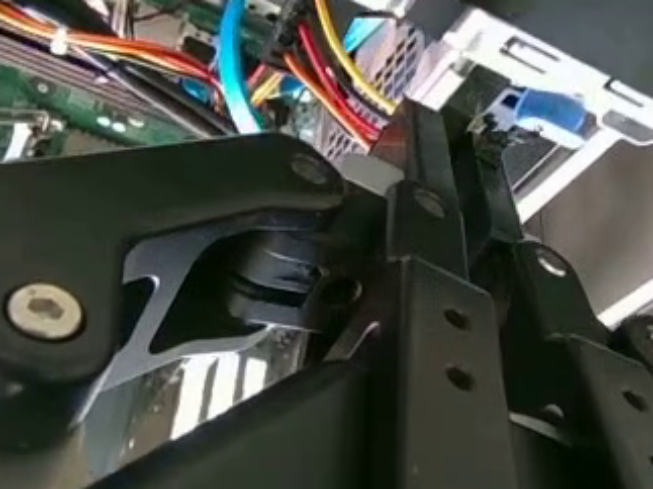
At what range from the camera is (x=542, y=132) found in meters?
0.181

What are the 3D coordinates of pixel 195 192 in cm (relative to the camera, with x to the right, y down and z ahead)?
(-1.6, -0.6, 9.8)

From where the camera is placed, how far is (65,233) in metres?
0.083

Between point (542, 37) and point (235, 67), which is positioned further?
point (235, 67)

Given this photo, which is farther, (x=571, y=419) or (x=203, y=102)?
(x=203, y=102)

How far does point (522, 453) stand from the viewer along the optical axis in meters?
0.088

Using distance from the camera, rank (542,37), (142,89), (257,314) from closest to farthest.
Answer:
(257,314) → (542,37) → (142,89)

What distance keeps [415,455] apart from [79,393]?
30 millimetres

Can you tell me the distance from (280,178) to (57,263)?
0.038 meters

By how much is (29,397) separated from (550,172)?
161 millimetres

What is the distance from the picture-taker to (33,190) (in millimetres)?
86

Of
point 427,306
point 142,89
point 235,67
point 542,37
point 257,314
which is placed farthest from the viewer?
point 142,89

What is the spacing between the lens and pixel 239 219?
0.101m

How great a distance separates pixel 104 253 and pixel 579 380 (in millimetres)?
56

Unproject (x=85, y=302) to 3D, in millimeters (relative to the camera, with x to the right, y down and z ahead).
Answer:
(-22, 5, 77)

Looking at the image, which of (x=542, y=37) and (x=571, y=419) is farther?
(x=542, y=37)

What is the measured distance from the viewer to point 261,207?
103mm

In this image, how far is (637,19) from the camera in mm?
141

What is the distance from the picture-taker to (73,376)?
0.070 metres

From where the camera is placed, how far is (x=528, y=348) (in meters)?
0.110

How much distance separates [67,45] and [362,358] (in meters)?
0.194

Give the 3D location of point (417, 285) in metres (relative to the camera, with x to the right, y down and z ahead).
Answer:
(0.011, 0.005, 0.094)

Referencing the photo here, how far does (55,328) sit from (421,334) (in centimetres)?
3.7
